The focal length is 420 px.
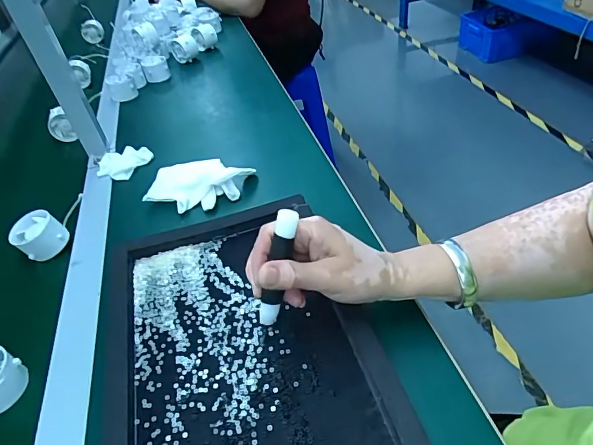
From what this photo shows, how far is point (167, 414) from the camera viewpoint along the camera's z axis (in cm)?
32.3

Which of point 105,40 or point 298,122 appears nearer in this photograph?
point 298,122

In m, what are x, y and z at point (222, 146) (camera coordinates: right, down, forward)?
(-0.112, -0.116, 0.637)

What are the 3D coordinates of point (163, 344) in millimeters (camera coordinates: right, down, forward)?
(-118, 109, 371)

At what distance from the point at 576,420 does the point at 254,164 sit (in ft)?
1.546

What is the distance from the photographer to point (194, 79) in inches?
33.03

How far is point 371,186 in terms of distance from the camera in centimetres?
169.3

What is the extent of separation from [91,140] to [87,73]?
1.163 feet

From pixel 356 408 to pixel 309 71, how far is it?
57.03 inches

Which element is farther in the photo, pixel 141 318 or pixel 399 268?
pixel 141 318

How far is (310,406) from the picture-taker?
0.314 m

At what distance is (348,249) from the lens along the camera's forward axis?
1.052ft

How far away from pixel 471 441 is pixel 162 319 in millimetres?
276

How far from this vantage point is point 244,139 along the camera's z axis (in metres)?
0.648

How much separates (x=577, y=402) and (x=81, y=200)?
115.6 cm

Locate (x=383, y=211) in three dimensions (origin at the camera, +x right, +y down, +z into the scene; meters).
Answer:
(0.326, -0.040, 1.571)

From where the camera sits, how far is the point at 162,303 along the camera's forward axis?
15.97 inches

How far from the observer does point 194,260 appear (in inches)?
17.52

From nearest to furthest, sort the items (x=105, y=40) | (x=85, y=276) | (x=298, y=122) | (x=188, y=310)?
(x=188, y=310) → (x=85, y=276) → (x=298, y=122) → (x=105, y=40)

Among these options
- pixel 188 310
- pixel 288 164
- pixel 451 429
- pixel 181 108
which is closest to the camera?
pixel 451 429

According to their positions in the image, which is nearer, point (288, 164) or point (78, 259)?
point (78, 259)

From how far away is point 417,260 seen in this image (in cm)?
34.4

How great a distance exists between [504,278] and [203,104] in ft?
1.939
